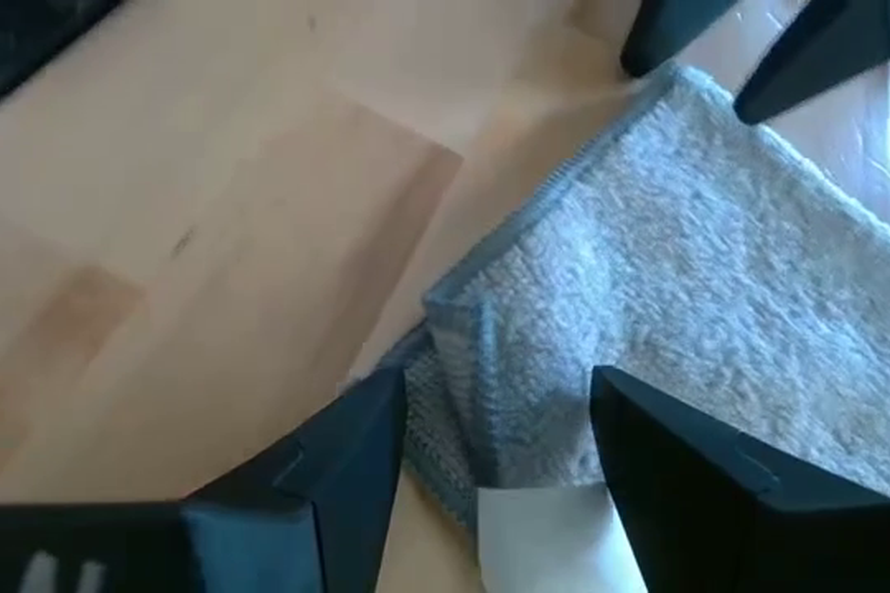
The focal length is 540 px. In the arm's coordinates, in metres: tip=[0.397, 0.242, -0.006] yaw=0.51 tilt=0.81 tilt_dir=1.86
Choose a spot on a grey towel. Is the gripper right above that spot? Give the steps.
Grey towel: at (689, 266)
Spot straight below the gripper: (496, 393)
Gap right in the picture ≈ 0.054 m
Gap up in the picture ≈ 0.037 m
Picture right, in the arm's axes = (cos(yaw), sin(yaw)) = (cos(0.51), sin(0.51)) = (0.873, 0.488)
Picture up, in the arm's axes = (-sin(yaw), cos(yaw)) = (-0.488, 0.873)
Move = gap right × picture right + gap up × picture up = 0.054 × (0.873, 0.488) + 0.037 × (-0.488, 0.873) = (0.029, 0.059) m
New position = tip + move = (0.397, 0.242) + (0.029, 0.059) = (0.426, 0.301) m
Length of the move = √(0.029² + 0.059²) = 0.066 m
Lined up (within 0.02 m)? 0.066 ≥ 0.02, so no
